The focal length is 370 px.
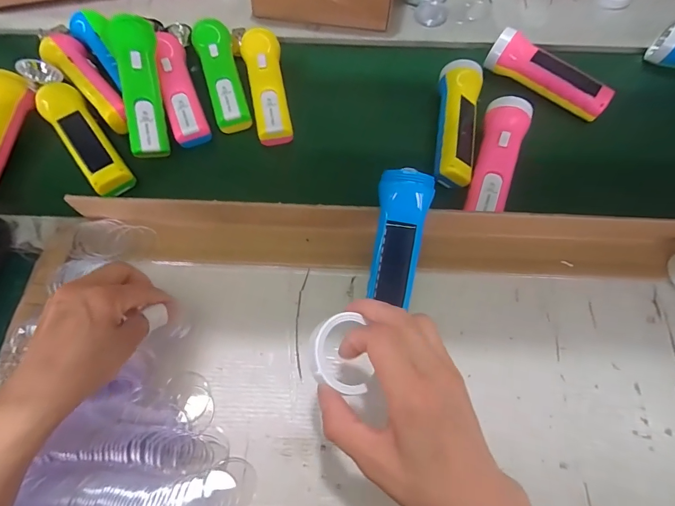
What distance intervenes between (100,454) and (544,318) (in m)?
0.43

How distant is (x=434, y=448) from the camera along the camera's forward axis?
192 mm

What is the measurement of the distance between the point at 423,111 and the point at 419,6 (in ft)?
0.56

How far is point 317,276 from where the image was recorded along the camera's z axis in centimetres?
39.6

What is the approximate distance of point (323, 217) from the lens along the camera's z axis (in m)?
0.38

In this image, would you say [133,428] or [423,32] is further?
[423,32]

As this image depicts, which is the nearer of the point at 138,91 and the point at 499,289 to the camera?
the point at 499,289

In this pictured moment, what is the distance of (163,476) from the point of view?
321mm

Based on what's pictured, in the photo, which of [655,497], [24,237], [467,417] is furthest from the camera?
[24,237]

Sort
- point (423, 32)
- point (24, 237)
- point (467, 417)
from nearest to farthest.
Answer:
point (467, 417)
point (24, 237)
point (423, 32)

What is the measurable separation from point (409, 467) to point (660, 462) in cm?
29.6

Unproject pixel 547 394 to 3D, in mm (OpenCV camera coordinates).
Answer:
(200, 135, 351)

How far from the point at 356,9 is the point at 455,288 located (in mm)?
414

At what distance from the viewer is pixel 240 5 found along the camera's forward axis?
56.6 cm

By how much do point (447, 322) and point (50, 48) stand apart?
0.59 metres

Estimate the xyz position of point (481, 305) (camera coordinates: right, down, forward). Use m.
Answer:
(0.148, 0.054, 0.379)

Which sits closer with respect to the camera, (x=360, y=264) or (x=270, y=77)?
(x=360, y=264)

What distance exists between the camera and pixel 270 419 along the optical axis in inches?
13.67

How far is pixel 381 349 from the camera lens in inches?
8.21

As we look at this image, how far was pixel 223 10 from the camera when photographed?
57.2 cm

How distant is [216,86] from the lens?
463mm

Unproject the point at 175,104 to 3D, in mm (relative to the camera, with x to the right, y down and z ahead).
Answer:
(-197, -180, 449)

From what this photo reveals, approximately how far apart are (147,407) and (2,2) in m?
0.63
